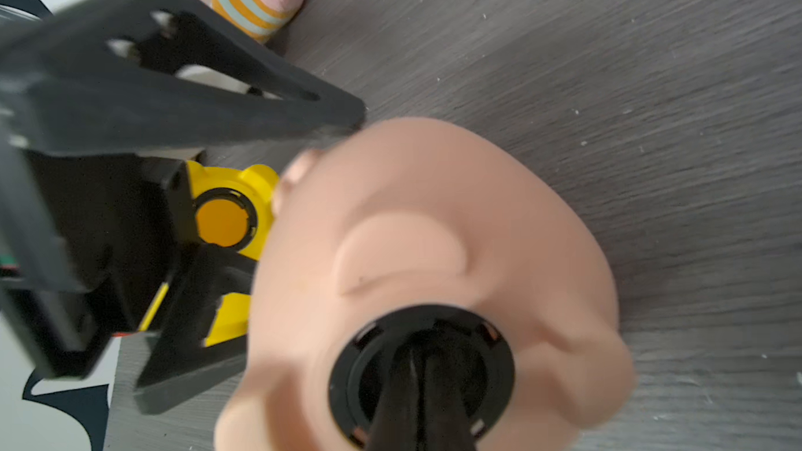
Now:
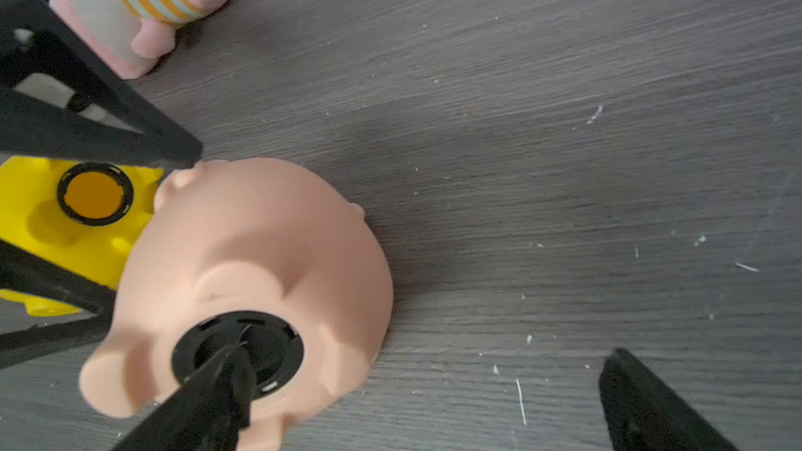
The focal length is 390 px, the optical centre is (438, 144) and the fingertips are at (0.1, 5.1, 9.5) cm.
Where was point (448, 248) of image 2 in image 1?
[659, 207]
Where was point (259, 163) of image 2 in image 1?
[385, 126]
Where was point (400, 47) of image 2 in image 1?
out of view
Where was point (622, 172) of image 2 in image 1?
out of view
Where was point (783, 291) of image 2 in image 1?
out of view
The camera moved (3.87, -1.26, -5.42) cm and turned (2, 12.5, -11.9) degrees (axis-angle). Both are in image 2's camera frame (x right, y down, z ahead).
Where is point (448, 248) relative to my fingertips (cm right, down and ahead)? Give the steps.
In image 1: (659, 207)
Lens distortion: small
Corrected for the turn = (659, 207) rotated by (-2, -12.5, 11.9) degrees = (542, 247)
Shift in x = 542 - 448 = 94 px
Pixels from centre = 542 - 438 = 104 px
Depth = (focal length · move right - pixels from centre · move ahead) / shift = (390 · 3.87 - 104 · (-5.42)) / 94 = (1509.3 - (-563.68)) / 94 = 2072.98 / 94 = 22.1 cm
Right of the camera ≈ 0.6 cm
Down from the camera ≈ 5.5 cm
From the fingertips = (right, down, depth) - fingertips = (0.6, 5.5, 22.1) - (0.1, 5.1, 9.5) = (0.5, 0.4, 12.6) cm
Between the fingers? no
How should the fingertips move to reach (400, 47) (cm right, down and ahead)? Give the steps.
In image 1: out of view, so can't triangulate
Depth ≈ 28.8 cm
Right of the camera ≈ -2.8 cm
Down from the camera ≈ -6.7 cm
From the fingertips = (right, down, depth) - fingertips = (-2.8, -6.7, 28.8) - (0.1, 5.1, 9.5) = (-2.9, -11.8, 19.3) cm
Between the fingers? no
